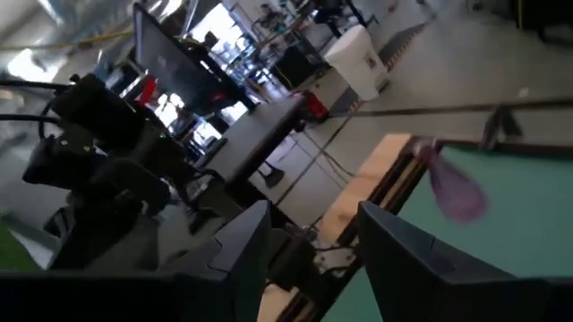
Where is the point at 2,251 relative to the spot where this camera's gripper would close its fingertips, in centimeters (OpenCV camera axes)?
(-24.6, 5.5, 12.8)

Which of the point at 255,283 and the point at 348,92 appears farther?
the point at 348,92

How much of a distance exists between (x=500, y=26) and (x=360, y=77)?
1.153 metres

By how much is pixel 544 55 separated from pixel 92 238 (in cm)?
245.0

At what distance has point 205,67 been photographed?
840mm

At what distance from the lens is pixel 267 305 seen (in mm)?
610

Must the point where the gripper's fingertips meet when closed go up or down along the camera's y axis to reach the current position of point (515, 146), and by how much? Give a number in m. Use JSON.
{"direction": "up", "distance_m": 0.045}

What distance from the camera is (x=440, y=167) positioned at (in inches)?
16.78

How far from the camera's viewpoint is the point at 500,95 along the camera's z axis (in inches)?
71.32

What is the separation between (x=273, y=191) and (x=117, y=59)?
350.1 centimetres

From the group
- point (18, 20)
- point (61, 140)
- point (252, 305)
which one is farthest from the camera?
point (18, 20)

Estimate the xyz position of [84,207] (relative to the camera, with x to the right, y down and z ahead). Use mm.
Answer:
(-197, 43, 277)

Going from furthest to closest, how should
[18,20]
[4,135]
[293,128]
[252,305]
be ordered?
1. [4,135]
2. [18,20]
3. [293,128]
4. [252,305]

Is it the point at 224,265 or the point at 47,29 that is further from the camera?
the point at 47,29

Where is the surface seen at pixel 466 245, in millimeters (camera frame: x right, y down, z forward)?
(259, 122, 425)

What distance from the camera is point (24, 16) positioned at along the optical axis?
10.148ft

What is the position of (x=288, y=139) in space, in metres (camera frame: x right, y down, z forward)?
(-0.008, -0.282, 3.616)

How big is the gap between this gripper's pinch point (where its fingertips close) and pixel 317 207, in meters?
2.189

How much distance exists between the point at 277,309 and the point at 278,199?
2179 millimetres

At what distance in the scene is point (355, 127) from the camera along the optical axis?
2.727 metres

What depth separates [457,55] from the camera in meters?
2.437

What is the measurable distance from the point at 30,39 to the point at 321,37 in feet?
12.407

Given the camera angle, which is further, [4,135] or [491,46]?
[4,135]

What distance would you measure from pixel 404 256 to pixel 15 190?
18.829 feet

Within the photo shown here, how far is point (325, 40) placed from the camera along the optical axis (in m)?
4.758

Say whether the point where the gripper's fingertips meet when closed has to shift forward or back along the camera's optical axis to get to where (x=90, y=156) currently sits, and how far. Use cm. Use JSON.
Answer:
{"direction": "forward", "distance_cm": 18.4}

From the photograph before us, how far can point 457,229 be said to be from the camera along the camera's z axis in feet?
1.479
